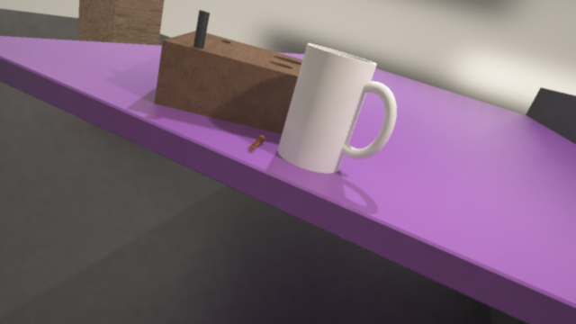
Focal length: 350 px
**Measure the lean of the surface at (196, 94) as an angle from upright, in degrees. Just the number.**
0

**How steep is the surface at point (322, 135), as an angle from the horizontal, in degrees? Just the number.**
90

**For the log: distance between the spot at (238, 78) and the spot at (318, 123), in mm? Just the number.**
120

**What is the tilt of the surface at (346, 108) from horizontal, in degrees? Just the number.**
90

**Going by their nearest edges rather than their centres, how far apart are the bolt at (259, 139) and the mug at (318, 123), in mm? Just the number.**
16

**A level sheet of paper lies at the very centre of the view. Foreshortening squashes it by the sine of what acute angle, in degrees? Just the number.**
21

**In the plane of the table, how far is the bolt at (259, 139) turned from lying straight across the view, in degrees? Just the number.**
77

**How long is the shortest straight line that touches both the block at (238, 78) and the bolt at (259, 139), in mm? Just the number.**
43

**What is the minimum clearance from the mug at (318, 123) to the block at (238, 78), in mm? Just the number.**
24

